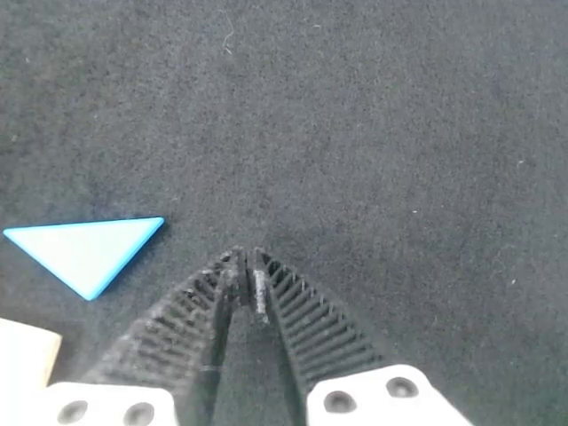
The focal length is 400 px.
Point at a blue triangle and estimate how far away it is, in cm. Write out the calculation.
Pixel: (90, 251)
Endpoints: (83, 223), (89, 300)
Apparent size = √((89 − 83)² + (300 − 223)²) = 77 px
Physical size ≈ 2.5 cm
Depth = focal length × physical size / apparent size = 400 × 2.5 / 77 = 13.0 cm
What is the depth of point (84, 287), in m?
0.13
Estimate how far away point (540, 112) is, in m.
0.17
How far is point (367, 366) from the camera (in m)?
0.08
